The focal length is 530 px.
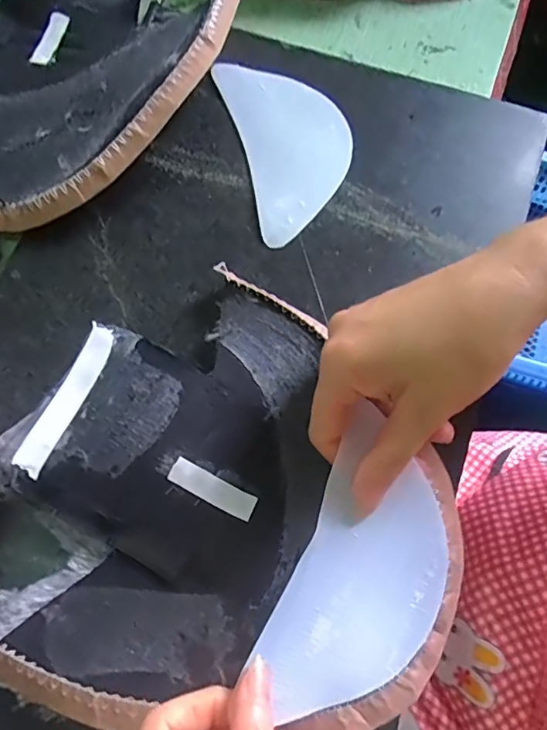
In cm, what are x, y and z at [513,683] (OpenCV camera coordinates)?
(14.6, 19.4, 32.0)

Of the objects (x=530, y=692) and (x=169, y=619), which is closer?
(x=169, y=619)

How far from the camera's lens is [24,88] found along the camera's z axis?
33.6 cm

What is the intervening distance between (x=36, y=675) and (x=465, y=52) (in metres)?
0.493

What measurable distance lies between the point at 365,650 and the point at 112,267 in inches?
10.05

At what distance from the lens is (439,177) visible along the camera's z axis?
0.344 metres

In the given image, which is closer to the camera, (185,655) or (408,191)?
(185,655)

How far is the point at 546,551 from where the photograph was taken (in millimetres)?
321

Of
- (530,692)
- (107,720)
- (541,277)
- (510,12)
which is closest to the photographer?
(541,277)

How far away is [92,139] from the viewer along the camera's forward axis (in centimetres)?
32.5

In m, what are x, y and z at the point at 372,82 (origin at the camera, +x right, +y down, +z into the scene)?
(0.070, -0.200, 0.373)

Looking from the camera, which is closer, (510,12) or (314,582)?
(314,582)

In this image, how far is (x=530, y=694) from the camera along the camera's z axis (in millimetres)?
316

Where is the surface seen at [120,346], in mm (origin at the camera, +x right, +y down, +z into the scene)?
(-78, -9, 269)

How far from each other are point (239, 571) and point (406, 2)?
1.463ft

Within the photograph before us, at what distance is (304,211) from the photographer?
33.8 centimetres

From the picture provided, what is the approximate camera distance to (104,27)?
0.352 meters

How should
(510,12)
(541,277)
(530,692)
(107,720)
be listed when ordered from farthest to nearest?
(510,12) → (530,692) → (107,720) → (541,277)

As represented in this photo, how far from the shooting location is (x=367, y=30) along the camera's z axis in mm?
416

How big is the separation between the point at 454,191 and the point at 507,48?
0.561 ft

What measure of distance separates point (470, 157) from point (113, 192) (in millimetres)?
237

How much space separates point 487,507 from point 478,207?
206 millimetres

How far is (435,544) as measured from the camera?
0.261 m
